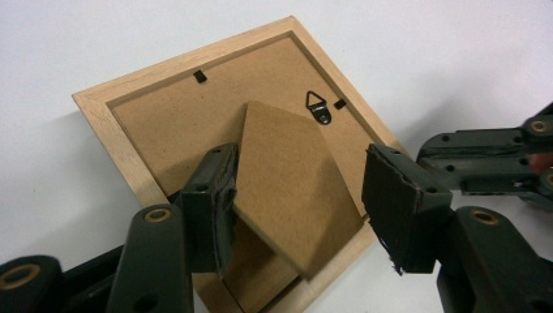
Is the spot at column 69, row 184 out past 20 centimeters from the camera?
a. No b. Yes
a.
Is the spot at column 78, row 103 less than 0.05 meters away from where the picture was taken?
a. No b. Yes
a.
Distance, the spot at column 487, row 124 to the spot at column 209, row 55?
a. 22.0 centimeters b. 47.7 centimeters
a.
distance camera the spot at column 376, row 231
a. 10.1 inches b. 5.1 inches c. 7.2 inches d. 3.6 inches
d.
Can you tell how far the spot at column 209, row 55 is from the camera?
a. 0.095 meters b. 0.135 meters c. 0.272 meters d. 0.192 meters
b.
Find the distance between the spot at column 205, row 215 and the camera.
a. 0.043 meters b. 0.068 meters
b.
